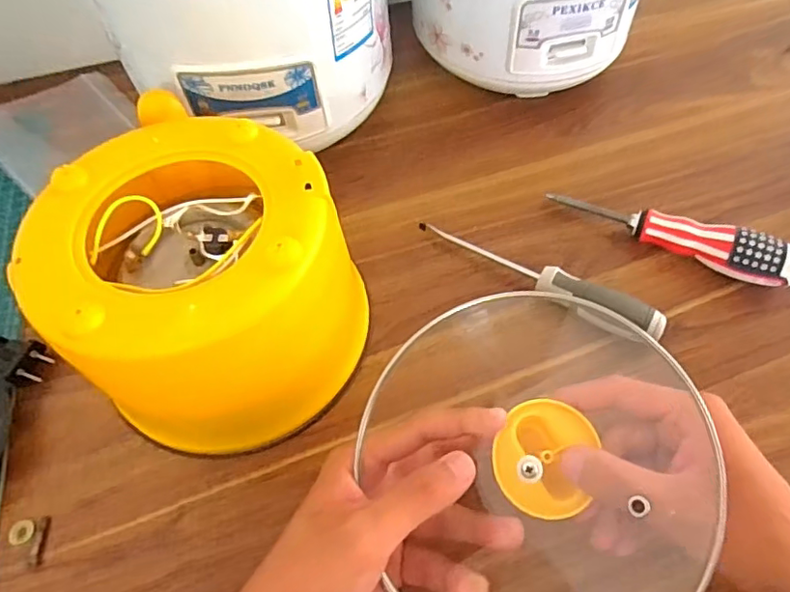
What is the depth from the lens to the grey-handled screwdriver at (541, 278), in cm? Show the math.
Opposite edges: (419, 224), (665, 326)
True size across the view ≈ 18.8 cm
Size in the image = √((665 - 419)² + (326 - 224)²) = 266 px
Focal length ≈ 560 px
Distance = focal length × true size / size in the image = 560 × 18.8 / 266 = 39.6 cm
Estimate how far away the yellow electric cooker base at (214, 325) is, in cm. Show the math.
Opposite edges: (58, 167), (313, 420)
True size across the view ≈ 21.3 cm
Size in the image = √((313 - 58)² + (420 - 167)²) = 359 px
Distance = focal length × true size / size in the image = 560 × 21.3 / 359 = 33.2 cm
